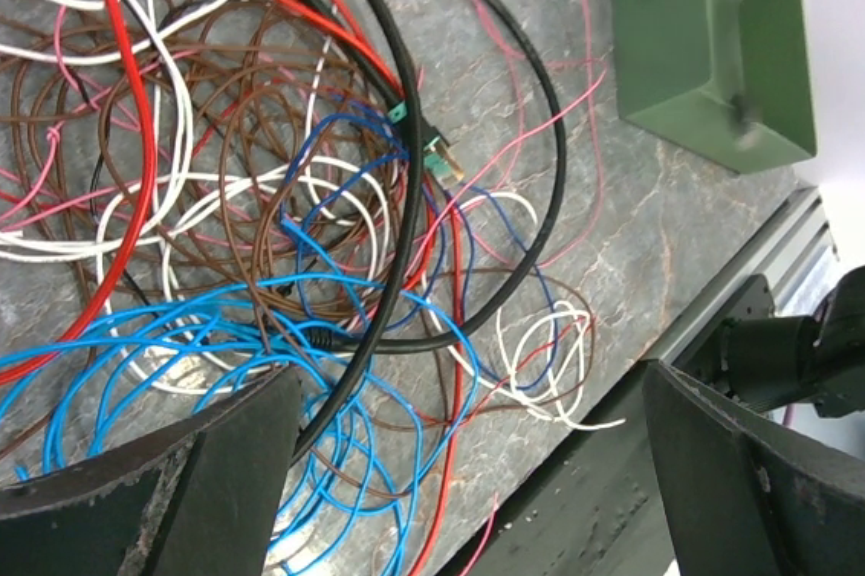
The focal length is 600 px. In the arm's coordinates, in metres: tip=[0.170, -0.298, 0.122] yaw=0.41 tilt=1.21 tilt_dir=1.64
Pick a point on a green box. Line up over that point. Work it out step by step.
Green box: at (708, 38)
Spot straight below the gripper: (284, 400)
Offset right in the image ≈ 0.213 m
Offset up in the image ≈ 0.215 m
Image right, in the arm's axes = (cos(yaw), sin(yaw)) = (cos(0.41), sin(0.41)) = (0.917, 0.399)
Image up, in the arm's axes = (-sin(yaw), cos(yaw)) = (-0.399, 0.917)
Move = offset right * image right + offset up * image up = 0.213 * (0.917, 0.399) + 0.215 * (-0.399, 0.917) = (0.110, 0.282) m
New position = tip + move = (0.170, -0.298) + (0.110, 0.282) = (0.280, -0.016) m
Distance to move = sqrt(0.110^2 + 0.282^2) = 0.303 m
Lined up to begin with (within 0.02 m)? 0.303 >= 0.02, so no
